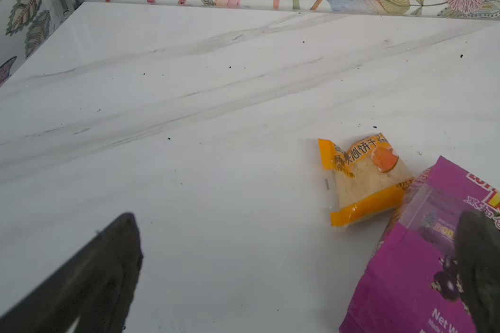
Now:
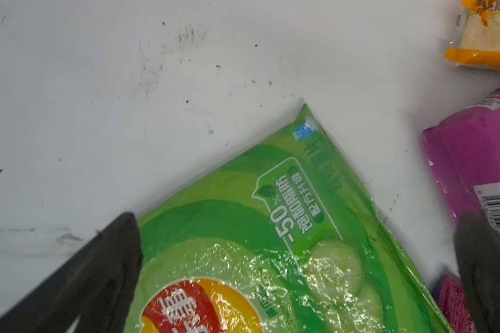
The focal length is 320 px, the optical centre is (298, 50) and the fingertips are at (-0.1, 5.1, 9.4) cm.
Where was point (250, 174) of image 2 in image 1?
out of view
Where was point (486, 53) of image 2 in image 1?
[363, 201]
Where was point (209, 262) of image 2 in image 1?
out of view
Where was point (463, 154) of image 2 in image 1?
[375, 322]
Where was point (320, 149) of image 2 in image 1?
out of view
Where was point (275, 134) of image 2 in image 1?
out of view
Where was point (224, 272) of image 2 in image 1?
out of view
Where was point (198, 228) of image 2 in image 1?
out of view
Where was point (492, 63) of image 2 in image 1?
[374, 208]
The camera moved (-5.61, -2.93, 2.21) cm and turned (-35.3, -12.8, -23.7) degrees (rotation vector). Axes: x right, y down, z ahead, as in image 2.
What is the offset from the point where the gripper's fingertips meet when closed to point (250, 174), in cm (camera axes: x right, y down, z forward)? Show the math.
In image 1: out of view, so can't triangulate
Depth by eye: about 22.3 cm
Right of the camera: about -3.3 cm
Down from the camera: about 8.1 cm
From the fingertips = (right, down, depth) - fingertips = (-3.3, 8.1, 22.3) - (-0.1, 5.1, 9.4) = (-3.2, 3.0, 12.9) cm
If I closed now, would that point be between the fingertips? no
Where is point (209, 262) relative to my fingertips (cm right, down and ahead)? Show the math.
In image 1: out of view, so can't triangulate
Depth by eye: about 20.2 cm
Right of the camera: about -5.6 cm
Down from the camera: about 12.6 cm
From the fingertips = (right, down, depth) - fingertips = (-5.6, 12.6, 20.2) - (-0.1, 5.1, 9.4) = (-5.5, 7.5, 10.8) cm
If I closed now, would that point be between the fingertips? no
